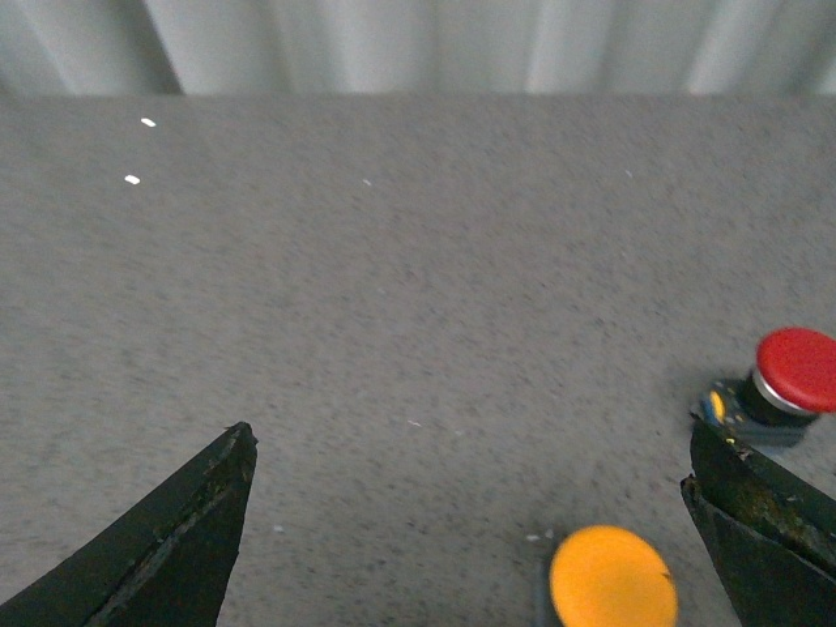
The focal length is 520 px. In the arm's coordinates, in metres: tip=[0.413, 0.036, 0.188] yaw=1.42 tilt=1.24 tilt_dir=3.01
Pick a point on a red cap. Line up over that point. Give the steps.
Red cap: at (797, 358)
Going straight down, the gripper lands at: (448, 614)
Error right in the image ≈ 0.142 m
Error up in the image ≈ 0.075 m
Image right, in the arm's axes = (cos(yaw), sin(yaw)) = (cos(1.42), sin(1.42)) = (0.150, 0.989)
Image up, in the arm's axes = (-sin(yaw), cos(yaw)) = (-0.989, 0.150)
Move = error right · image right + error up · image up = 0.142 · (0.150, 0.989) + 0.075 · (-0.989, 0.150) = (-0.053, 0.152) m
Target = tip + move = (0.413, 0.036) + (-0.053, 0.152) = (0.360, 0.188) m
Length of the move = √((-0.053)² + 0.152²) = 0.161 m
Lined up to begin with (within 0.02 m)? 0.161 ≥ 0.02, so no
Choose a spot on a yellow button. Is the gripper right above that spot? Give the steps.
Yellow button: at (610, 580)
Going straight down, the gripper lands at: (448, 614)
Error right in the image ≈ 0.050 m
Error up in the image ≈ -0.005 m (measured parallel to the ground, though from here the point appears above the landing spot)
Image right, in the arm's axes = (cos(yaw), sin(yaw)) = (cos(1.42), sin(1.42)) = (0.150, 0.989)
Image up, in the arm's axes = (-sin(yaw), cos(yaw)) = (-0.989, 0.150)
Move = error right · image right + error up · image up = 0.050 · (0.150, 0.989) + (-0.005) · (-0.989, 0.150) = (0.012, 0.049) m
Target = tip + move = (0.413, 0.036) + (0.012, 0.049) = (0.425, 0.085) m
Length of the move = √(0.012² + 0.049²) = 0.050 m
Lined up (within 0.02 m)? 0.050 ≥ 0.02, so no
